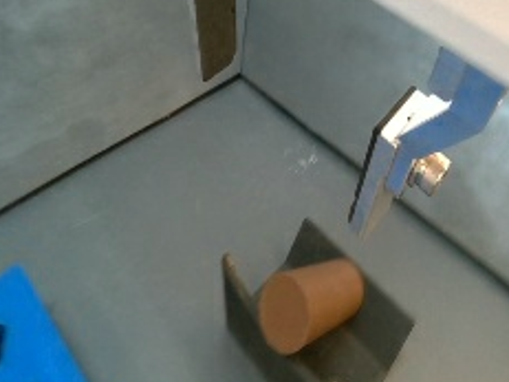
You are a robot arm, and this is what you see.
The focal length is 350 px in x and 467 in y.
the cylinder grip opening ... 4.3 centimetres
